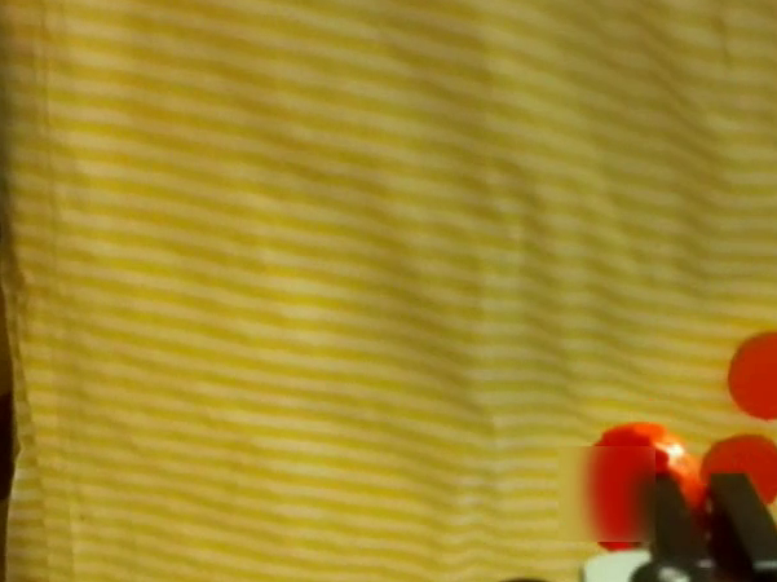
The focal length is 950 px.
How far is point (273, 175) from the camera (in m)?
0.294
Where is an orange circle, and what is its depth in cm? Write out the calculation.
Pixel: (775, 361)
Endpoints: (773, 331), (773, 419)
Apparent span = 419 - 331 = 88 px
Real span ≈ 3.2 cm
Distance from the camera = focal length · real span / apparent span = 950 · 3.2 / 88 = 34.5 cm
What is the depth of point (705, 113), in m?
0.292
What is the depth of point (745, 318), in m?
0.326
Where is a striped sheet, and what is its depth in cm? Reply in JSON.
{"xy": [429, 186], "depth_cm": 29.7}
